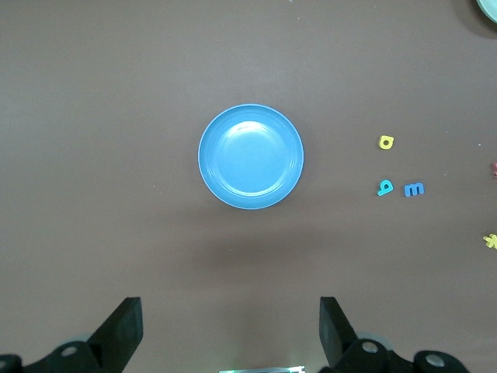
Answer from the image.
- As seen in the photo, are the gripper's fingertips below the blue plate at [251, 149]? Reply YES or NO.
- YES
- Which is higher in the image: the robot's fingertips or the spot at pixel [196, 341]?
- the robot's fingertips
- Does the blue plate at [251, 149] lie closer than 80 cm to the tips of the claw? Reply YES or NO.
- YES
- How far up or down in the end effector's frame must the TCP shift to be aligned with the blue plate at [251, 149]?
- up 10.3 cm
